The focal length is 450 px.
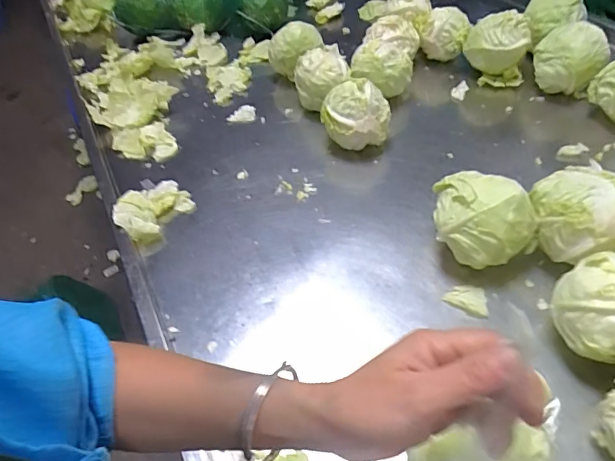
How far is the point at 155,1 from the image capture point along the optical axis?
1158 mm

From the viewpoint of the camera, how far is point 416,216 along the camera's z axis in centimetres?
70.7

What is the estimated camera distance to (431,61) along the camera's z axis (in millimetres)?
1022

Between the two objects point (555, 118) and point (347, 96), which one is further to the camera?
point (555, 118)

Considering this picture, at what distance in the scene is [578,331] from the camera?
0.494 meters

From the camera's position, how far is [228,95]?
39.20 inches

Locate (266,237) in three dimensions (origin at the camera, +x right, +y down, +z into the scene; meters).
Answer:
(-0.065, 0.011, 0.708)

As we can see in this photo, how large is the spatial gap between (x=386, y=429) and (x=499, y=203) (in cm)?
41.0

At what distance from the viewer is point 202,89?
0.999m

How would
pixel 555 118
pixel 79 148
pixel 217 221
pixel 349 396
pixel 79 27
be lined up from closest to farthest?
1. pixel 349 396
2. pixel 217 221
3. pixel 555 118
4. pixel 79 27
5. pixel 79 148

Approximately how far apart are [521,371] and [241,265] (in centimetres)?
49.9

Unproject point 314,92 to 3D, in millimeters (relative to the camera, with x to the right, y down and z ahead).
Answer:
(14, -269, 874)

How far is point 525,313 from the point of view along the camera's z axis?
23.80 inches

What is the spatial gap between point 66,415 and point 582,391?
1.747 ft

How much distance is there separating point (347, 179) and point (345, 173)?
19 millimetres

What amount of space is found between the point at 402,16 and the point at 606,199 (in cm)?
62.7

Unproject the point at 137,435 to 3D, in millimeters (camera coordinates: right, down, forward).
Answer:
(-110, 132, 291)

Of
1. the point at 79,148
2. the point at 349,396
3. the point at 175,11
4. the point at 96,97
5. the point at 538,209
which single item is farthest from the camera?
the point at 79,148

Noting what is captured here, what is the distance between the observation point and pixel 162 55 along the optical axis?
1083mm

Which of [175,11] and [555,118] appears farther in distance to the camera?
[175,11]

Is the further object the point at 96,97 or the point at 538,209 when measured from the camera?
the point at 96,97

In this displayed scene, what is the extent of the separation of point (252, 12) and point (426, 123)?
54.5 cm

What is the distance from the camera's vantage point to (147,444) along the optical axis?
299 millimetres
